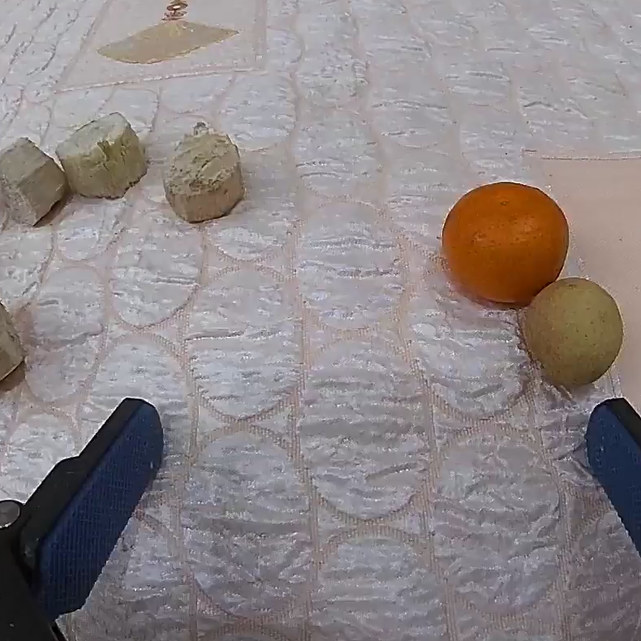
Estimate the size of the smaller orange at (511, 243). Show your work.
Real size ≈ 3.1 cm
Opposite edges: (443, 230), (566, 254)
Apparent size = √((566 - 443)² + (254 - 230)²) = 125 px
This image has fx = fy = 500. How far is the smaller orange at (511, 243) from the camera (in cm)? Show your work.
Depth = focal length × real size / apparent size = 500 × 3.1 / 125 = 12.4 cm
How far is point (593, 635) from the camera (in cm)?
7.8
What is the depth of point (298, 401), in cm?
11.4
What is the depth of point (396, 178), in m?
0.156
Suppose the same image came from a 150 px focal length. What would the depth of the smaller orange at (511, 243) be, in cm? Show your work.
Depth = focal length × real size / apparent size = 150 × 3.1 / 125 = 3.7 cm
